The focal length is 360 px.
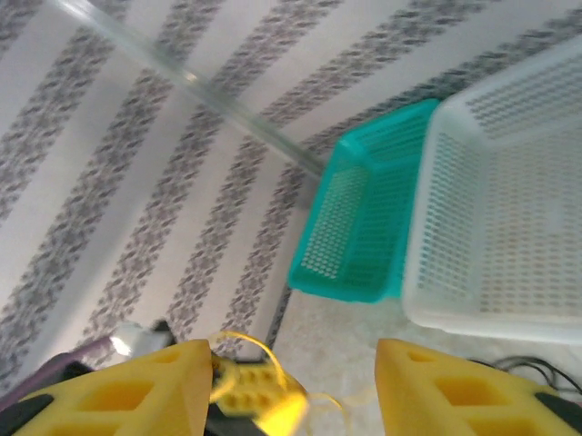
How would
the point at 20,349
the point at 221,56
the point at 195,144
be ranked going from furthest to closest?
the point at 195,144, the point at 221,56, the point at 20,349

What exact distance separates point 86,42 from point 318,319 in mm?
734

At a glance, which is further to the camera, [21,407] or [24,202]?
[24,202]

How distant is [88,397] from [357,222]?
2.327 ft

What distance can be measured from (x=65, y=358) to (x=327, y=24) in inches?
22.79

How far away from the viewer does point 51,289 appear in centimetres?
65.6

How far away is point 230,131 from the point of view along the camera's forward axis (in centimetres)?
88.1

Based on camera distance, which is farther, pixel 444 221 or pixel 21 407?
pixel 444 221

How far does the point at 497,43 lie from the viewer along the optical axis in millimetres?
513

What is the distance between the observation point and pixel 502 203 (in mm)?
506

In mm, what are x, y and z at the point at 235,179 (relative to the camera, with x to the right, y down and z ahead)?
(-136, -104, 880)

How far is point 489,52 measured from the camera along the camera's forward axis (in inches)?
20.87

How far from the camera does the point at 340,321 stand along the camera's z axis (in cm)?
67.8

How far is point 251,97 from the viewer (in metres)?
0.83

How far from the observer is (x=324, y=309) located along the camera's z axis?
0.73 meters

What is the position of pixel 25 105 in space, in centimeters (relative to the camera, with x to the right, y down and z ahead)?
(-49.2, -21.5, 65.4)

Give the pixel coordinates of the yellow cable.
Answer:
(275,363)

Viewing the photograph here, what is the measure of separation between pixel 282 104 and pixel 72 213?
492mm
